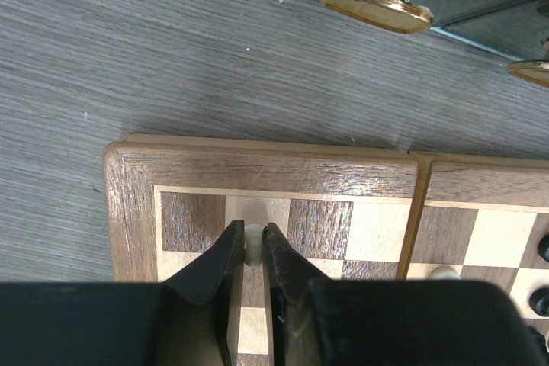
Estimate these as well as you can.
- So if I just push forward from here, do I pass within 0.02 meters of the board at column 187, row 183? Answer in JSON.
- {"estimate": false}
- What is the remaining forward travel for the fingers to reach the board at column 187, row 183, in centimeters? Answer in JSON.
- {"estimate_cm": 1.6}
